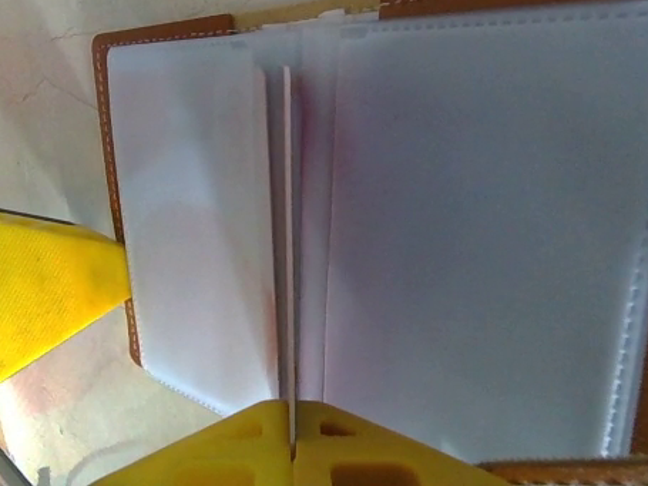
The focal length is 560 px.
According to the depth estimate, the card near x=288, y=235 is 0.11 m from the camera.
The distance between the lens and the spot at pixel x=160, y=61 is 0.13 m.
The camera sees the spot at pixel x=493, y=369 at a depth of 0.09 m.
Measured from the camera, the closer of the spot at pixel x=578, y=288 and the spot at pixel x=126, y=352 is the spot at pixel x=578, y=288.
